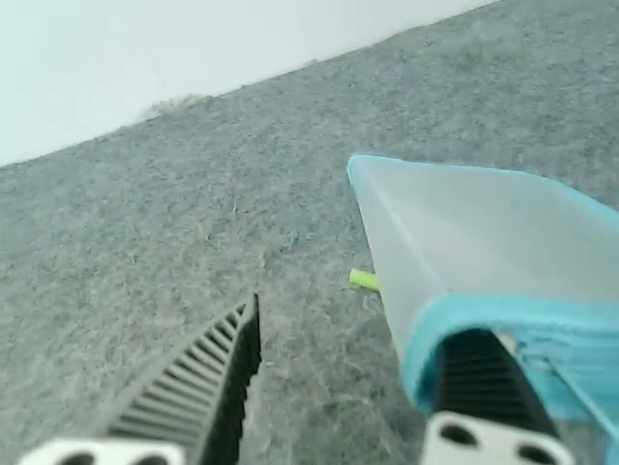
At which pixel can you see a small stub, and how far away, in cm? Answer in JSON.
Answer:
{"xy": [364, 280], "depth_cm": 23.3}

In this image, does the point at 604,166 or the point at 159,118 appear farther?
the point at 159,118

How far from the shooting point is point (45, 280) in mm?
271

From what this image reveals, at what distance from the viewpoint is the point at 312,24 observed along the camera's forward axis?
38.0cm

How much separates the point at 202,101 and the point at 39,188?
0.15m

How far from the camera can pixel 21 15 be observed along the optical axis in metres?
0.32

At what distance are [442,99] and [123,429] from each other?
12.00 inches

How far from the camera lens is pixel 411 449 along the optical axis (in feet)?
0.60

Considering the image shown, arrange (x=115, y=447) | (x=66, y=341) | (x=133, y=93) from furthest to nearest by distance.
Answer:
(x=133, y=93) → (x=66, y=341) → (x=115, y=447)

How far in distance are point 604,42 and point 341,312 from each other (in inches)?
11.64

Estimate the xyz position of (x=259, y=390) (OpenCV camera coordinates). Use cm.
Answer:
(-2.3, 7.3, 20.6)

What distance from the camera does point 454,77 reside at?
0.33 m

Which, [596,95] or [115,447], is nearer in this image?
[115,447]

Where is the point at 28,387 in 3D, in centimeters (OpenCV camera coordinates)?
(-14.5, 7.8, 22.6)

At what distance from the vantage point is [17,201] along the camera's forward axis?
329mm

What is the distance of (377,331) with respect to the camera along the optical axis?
21.6 cm

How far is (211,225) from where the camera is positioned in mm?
278

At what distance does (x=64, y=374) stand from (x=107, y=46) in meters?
0.25
